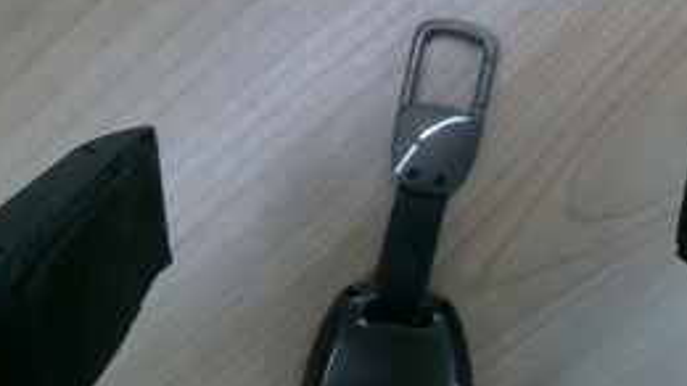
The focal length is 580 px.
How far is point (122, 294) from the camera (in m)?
0.079
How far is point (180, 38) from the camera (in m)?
0.151
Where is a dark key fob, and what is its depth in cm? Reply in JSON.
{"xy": [389, 374], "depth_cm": 13.1}
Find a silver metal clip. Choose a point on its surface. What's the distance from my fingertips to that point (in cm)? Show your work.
Where the fingertips would meet: at (408, 154), depth ≈ 11.4 cm
Silver metal clip: at (439, 133), depth ≈ 13.6 cm
Forward = object depth - fingertip depth = 13.6 - 11.4 = 2.2 cm
Right of the fingertips ≈ 0.9 cm
Down from the fingertips ≈ -0.3 cm
Total distance = √(forward² + right² + down²) = √(2.2² + 0.9² + (-0.3)²) = 2.4 cm
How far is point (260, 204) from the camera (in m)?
0.149
